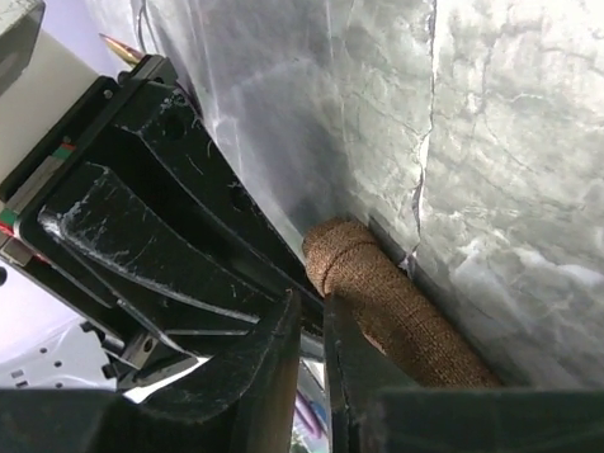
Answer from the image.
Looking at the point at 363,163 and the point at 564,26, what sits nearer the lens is the point at 564,26.
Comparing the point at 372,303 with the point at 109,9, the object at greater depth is the point at 109,9.
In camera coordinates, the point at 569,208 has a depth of 80 mm.
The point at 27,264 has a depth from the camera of 153 mm.
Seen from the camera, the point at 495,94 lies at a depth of 83 mm.
